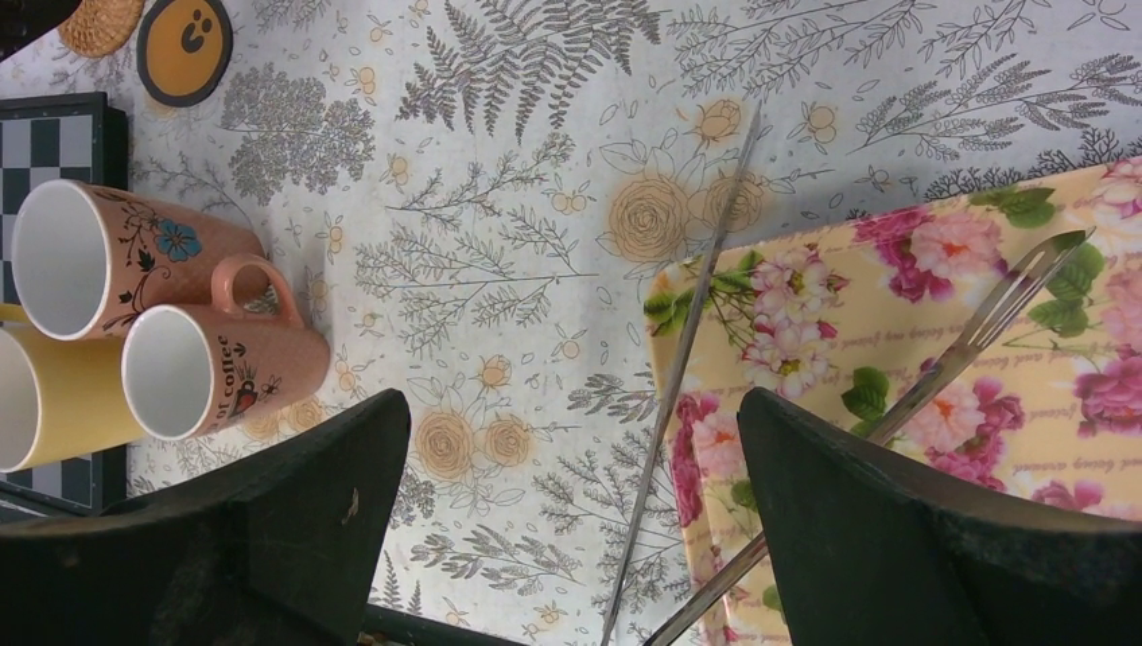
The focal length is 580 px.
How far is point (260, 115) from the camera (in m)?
0.38
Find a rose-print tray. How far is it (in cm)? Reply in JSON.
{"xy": [842, 303], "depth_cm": 25.6}
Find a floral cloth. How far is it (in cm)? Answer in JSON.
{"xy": [465, 151], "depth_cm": 32.4}
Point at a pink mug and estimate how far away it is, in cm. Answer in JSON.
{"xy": [224, 362], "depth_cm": 28.6}
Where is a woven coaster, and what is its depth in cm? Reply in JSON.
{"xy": [97, 30], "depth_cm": 42.5}
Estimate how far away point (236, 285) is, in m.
0.31
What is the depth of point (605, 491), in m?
0.30
